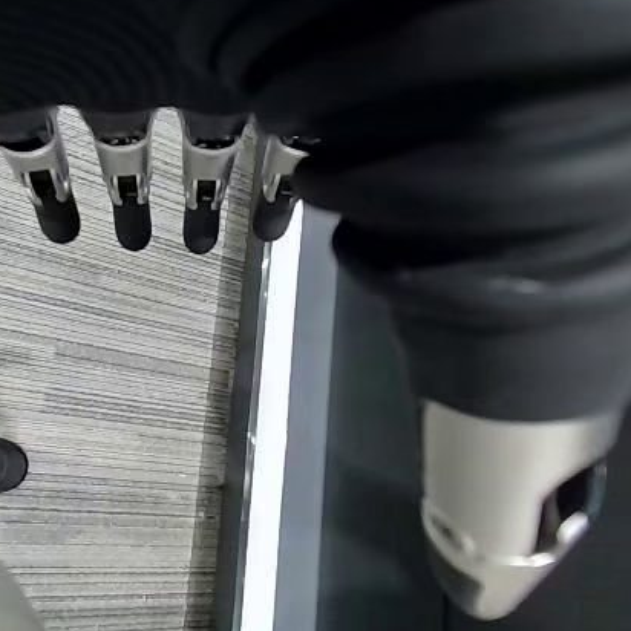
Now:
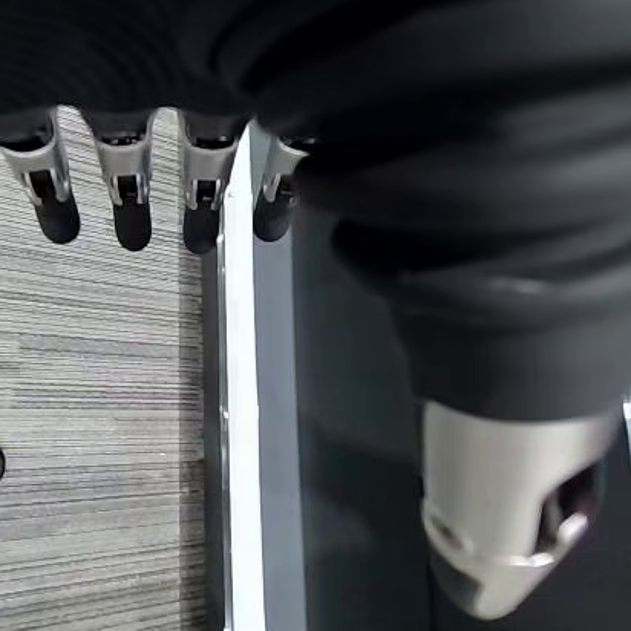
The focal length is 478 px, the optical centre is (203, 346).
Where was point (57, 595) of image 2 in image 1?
[62, 605]
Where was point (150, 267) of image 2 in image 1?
[190, 287]
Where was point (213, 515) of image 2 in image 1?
[228, 543]
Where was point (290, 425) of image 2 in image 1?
[316, 460]
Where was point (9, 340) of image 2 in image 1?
[46, 345]
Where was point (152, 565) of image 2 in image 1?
[160, 588]
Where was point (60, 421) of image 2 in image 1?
[86, 430]
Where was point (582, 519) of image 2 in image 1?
on the gripper
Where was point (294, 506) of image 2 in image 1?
[313, 545]
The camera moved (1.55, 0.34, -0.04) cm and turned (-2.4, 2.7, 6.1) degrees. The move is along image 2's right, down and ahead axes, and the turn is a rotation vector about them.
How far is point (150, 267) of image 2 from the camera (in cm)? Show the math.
Same point in image 1: (190, 287)
Lens distortion: small
With the camera's turn undone = (190, 287) rotated by (2.4, -2.7, -6.1) degrees = (160, 269)
Disparity in x = 160 − 150 = 10 px
Pixels from centre = 160 − 203 = -43 px
Depth = (focal length × move right − pixels from centre × move ahead) / disparity = (478 × 1.55 − (-43) × (-0.04)) / 10 = (740.9 − 1.72) / 10 = 739.18 / 10 = 73.9 cm
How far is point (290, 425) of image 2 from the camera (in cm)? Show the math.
Same point in image 1: (316, 460)
Lens distortion: small
With the camera's turn undone = (316, 460) rotated by (2.4, -2.7, -6.1) degrees = (302, 427)
Disparity in x = 302 − 290 = 12 px
Pixels from centre = 302 − 203 = 99 px
Depth = (focal length × move right − pixels from centre × move ahead) / disparity = (478 × 1.55 − 99 × (-0.04)) / 12 = (740.9 − (-3.96)) / 12 = 744.86 / 12 = 62.1 cm
